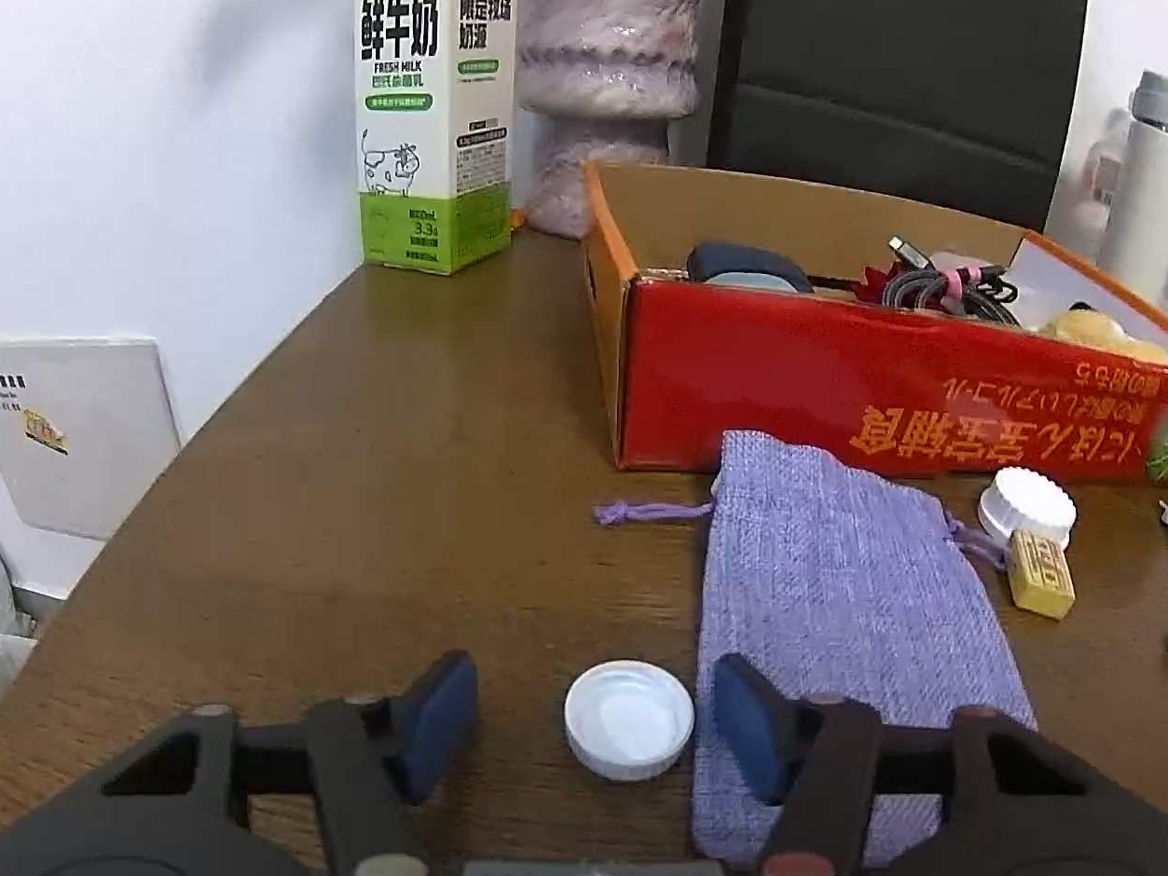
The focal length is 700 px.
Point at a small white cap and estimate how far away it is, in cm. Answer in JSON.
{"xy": [628, 718], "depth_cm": 15.6}
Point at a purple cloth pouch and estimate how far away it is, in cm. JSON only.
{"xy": [847, 620], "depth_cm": 18.6}
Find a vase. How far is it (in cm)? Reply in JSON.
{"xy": [606, 61], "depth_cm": 38.7}
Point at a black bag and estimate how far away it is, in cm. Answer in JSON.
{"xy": [896, 42], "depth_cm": 37.0}
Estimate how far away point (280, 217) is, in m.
0.587
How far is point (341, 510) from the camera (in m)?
0.223
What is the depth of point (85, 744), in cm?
13.8
